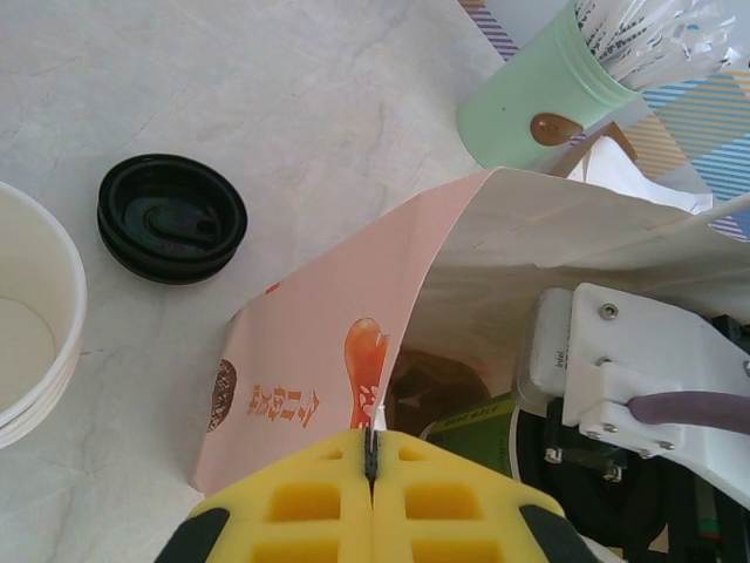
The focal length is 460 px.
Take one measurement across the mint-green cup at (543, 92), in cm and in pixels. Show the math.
Physical size: about 15.3 cm
Edges: (467, 148), (593, 57)
Apparent size = sqrt((593 - 467)^2 + (148 - 57)^2) = 155 px
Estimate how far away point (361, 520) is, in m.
0.061
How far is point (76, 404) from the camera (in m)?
0.267
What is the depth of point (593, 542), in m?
0.179
